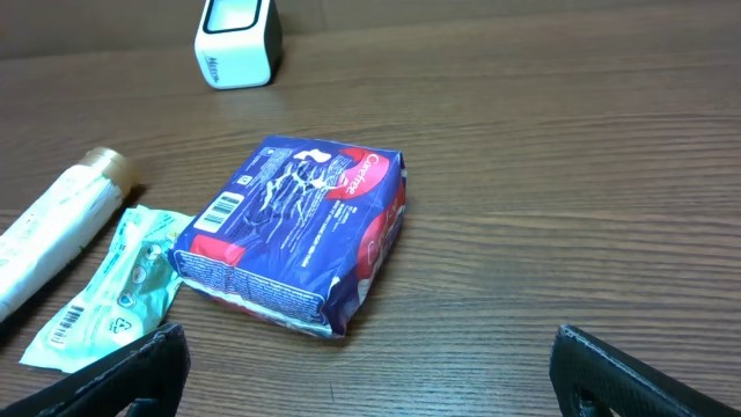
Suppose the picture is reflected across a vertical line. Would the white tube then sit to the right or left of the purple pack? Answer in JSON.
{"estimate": "right"}

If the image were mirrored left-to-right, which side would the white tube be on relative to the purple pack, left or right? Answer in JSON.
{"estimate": "right"}

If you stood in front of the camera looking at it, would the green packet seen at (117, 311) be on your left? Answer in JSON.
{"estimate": "no"}

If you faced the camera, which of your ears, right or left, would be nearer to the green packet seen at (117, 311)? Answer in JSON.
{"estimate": "right"}

